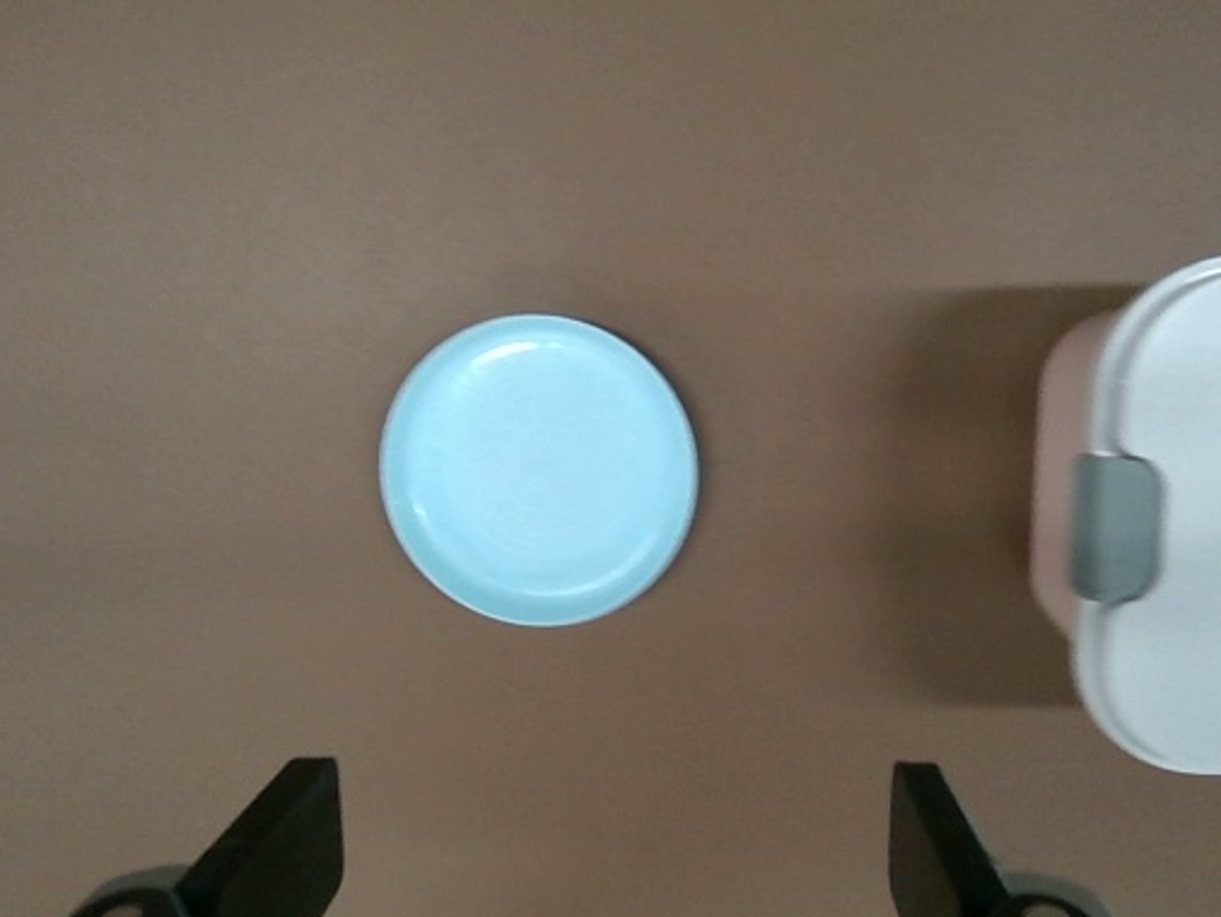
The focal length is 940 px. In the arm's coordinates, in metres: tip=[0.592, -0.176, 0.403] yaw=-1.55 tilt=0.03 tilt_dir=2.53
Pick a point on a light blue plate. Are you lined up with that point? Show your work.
Light blue plate: at (539, 457)
Spot straight below the gripper: (668, 491)
Offset right in the image ≈ -0.078 m
Offset up in the image ≈ 0.022 m
Image right, in the arm's axes = (cos(yaw), sin(yaw)) = (cos(-1.55), sin(-1.55)) = (0.021, -1.000)
Image up, in the arm's axes = (-sin(yaw), cos(yaw)) = (1.000, 0.021)
Move = offset right × image right + offset up × image up = -0.078 × (0.021, -1.000) + 0.022 × (1.000, 0.021) = (0.020, 0.078) m
New position = tip + move = (0.592, -0.176) + (0.020, 0.078) = (0.612, -0.098) m
Length of the move = √(0.020² + 0.078²) = 0.081 m
Lined up (within 0.02 m)? 0.081 ≥ 0.02, so no
